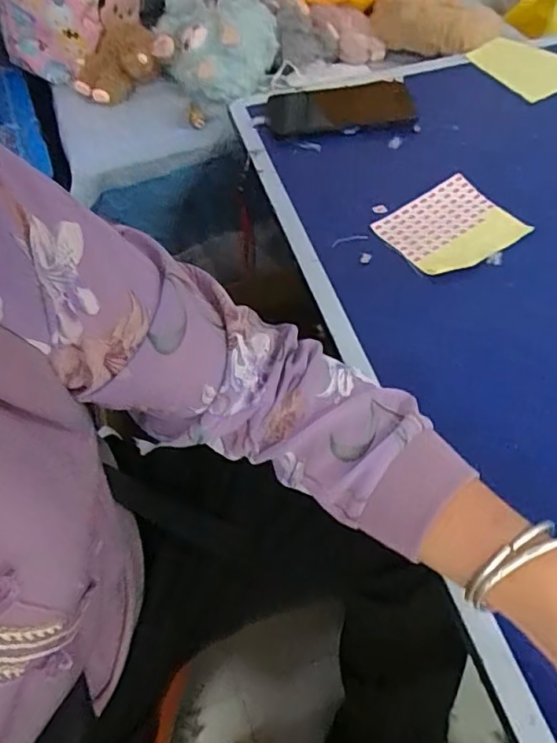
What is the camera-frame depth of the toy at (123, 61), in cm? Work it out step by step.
Opposite edges: (143, 25), (96, 103)
Actual size parallel to the image plane ≈ 11.6 cm
Size in pixels = √((143 − 96)² + (103 − 25)²) = 91 px
Focal length ≈ 570 px
Distance = focal length × actual size ÷ size in pixels = 570 × 11.6 ÷ 91 = 72.7 cm
